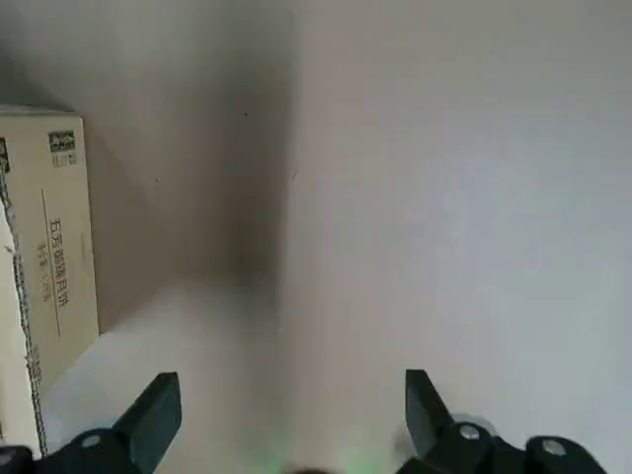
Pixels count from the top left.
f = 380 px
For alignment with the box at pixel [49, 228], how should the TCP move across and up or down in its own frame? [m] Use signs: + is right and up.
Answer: -0.309, 0.032
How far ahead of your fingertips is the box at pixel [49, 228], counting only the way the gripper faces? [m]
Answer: 0.298
